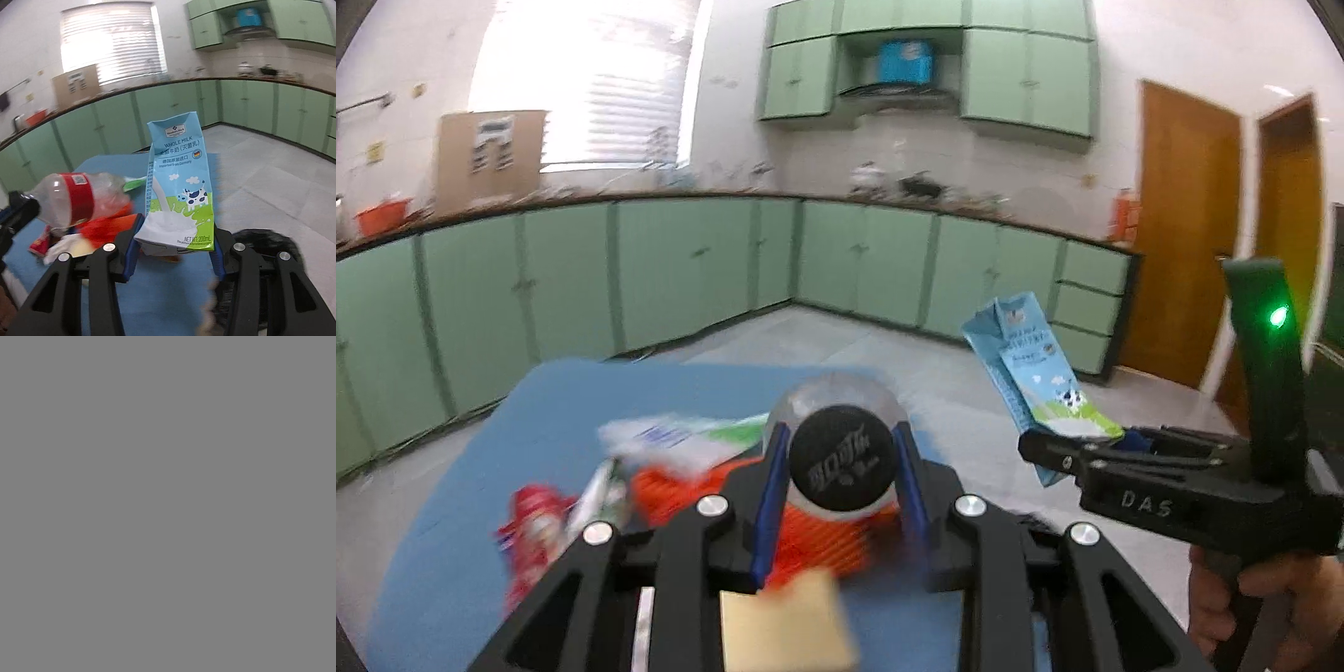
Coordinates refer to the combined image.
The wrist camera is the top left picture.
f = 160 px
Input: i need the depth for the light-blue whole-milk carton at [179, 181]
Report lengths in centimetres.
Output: 11.3 centimetres.
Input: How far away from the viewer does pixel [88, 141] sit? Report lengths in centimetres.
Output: 148.2 centimetres.
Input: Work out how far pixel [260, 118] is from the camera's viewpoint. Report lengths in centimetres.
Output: 181.2 centimetres.
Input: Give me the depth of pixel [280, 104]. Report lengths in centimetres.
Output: 145.9 centimetres.
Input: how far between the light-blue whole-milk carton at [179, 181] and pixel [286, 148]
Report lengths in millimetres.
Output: 1974 millimetres.
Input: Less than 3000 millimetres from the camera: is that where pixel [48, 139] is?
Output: Yep.
